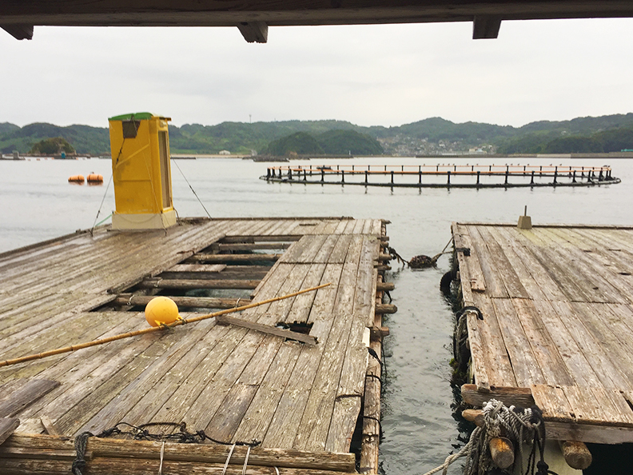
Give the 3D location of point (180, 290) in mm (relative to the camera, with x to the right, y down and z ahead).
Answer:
(-2931, 1144, 9724)

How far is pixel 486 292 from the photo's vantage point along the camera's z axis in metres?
6.67

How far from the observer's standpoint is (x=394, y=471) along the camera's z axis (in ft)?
16.4

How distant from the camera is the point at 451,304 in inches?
418

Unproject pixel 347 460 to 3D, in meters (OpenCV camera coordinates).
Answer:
(0.19, 1.38, 2.82)

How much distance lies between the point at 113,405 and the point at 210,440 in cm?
100

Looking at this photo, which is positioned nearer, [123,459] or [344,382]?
[123,459]

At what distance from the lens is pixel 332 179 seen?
63525 millimetres

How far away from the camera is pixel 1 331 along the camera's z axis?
16.5 ft

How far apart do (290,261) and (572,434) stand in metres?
5.33

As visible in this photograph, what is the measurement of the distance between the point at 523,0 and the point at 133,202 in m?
10.4

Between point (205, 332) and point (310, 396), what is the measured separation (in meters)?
1.84

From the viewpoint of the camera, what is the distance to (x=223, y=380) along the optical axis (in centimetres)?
393

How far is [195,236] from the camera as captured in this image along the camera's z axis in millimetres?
10997

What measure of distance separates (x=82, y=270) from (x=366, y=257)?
4.93 metres

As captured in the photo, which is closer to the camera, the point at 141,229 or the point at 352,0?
the point at 352,0

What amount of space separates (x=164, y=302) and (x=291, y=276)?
245 centimetres

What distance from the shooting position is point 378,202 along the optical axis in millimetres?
35765

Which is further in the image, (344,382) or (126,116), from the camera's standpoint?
(126,116)

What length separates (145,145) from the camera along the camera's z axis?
431 inches

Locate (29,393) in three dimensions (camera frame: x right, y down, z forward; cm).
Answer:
(-233, 126, 366)

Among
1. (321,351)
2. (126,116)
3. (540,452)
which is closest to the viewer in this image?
(540,452)

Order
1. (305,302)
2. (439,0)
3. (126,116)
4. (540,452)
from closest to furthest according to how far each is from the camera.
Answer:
1. (439,0)
2. (540,452)
3. (305,302)
4. (126,116)
